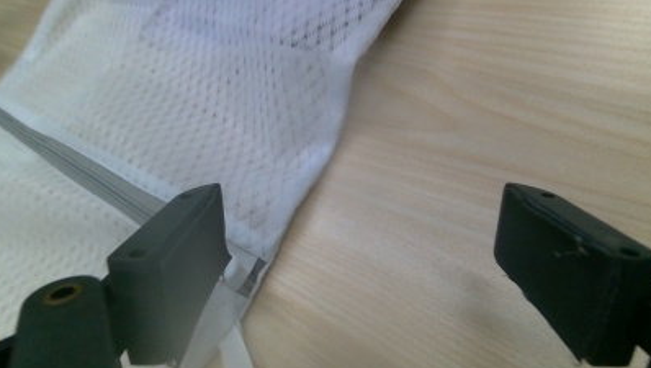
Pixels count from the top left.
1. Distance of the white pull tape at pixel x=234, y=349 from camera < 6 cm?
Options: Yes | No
No
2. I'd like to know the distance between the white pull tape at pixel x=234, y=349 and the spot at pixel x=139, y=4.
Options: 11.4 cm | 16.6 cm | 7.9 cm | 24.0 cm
24.0 cm
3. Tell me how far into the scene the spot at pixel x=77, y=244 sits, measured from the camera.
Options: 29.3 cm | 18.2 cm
18.2 cm
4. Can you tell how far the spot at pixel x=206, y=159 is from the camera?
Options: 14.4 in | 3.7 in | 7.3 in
7.3 in
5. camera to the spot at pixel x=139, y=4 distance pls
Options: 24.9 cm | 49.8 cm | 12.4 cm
24.9 cm
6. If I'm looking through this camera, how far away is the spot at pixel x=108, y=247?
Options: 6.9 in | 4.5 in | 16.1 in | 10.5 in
6.9 in
